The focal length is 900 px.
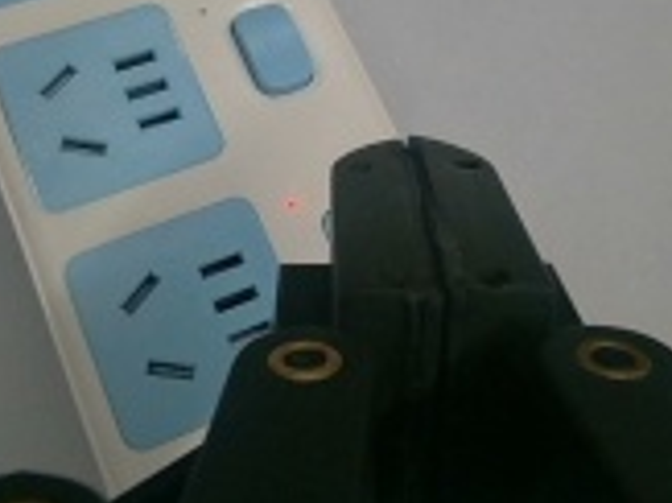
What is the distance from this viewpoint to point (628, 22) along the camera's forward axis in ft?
0.723

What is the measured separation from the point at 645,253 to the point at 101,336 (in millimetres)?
121

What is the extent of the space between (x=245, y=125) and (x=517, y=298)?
9.4 centimetres

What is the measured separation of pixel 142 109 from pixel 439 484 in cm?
10.1

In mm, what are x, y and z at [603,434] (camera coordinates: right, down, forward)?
(19, 13, 66)

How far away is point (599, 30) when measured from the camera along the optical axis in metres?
0.218

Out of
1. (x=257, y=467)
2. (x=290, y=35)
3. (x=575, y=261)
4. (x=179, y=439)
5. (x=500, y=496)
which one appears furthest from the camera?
(x=575, y=261)

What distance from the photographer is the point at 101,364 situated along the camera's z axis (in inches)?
5.80

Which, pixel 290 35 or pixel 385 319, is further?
pixel 290 35

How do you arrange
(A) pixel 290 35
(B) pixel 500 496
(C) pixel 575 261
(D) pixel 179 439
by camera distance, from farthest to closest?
(C) pixel 575 261, (A) pixel 290 35, (D) pixel 179 439, (B) pixel 500 496

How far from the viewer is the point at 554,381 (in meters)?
0.072

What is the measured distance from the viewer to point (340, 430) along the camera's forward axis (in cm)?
6.5

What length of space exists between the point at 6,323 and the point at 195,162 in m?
0.051

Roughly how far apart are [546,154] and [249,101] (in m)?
0.076

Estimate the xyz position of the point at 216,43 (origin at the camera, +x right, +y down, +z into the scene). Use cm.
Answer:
(-2.3, -4.0, 16.8)

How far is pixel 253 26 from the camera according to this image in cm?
16.9

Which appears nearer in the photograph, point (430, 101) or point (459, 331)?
point (459, 331)

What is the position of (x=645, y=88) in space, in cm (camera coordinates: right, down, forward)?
(7.5, -4.0, 21.6)

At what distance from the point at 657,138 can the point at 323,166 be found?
92 mm

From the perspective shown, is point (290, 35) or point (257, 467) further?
point (290, 35)

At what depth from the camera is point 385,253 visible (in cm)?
8.6

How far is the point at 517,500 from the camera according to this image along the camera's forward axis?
8.3 centimetres

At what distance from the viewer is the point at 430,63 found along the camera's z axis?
0.207 metres
